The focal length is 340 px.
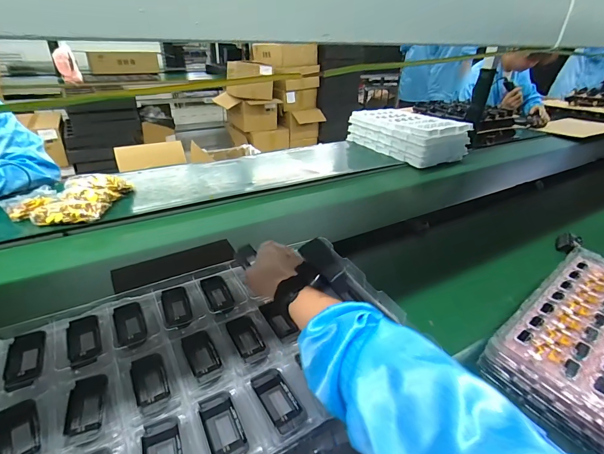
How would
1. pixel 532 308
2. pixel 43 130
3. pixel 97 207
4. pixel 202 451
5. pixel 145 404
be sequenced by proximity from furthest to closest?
1. pixel 43 130
2. pixel 97 207
3. pixel 532 308
4. pixel 145 404
5. pixel 202 451

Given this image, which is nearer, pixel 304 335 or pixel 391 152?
pixel 304 335

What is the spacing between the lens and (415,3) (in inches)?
16.75

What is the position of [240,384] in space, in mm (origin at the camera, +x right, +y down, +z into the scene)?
(-72, 186, 399)

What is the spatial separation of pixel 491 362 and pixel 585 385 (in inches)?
3.95

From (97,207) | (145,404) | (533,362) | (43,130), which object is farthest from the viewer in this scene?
(43,130)

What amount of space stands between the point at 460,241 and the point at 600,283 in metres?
0.590

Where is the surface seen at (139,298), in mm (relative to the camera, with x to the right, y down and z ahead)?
(-239, 106, 496)

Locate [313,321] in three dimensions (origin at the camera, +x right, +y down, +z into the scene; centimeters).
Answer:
(1.1, 9.3, 33.0)

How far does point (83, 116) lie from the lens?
2.236 m

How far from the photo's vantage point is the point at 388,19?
471mm

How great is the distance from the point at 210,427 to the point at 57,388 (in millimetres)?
179

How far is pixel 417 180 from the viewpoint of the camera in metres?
1.262

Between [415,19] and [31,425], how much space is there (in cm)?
63.6

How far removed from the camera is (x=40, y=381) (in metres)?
0.376

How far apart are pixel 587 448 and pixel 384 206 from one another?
0.884 meters

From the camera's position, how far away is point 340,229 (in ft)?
3.762

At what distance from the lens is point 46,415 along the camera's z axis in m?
0.347

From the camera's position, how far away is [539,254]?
866mm

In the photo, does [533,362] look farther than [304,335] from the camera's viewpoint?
Yes

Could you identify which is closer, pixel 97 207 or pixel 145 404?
pixel 145 404

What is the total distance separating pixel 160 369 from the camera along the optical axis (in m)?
0.404

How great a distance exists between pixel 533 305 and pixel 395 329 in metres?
0.368
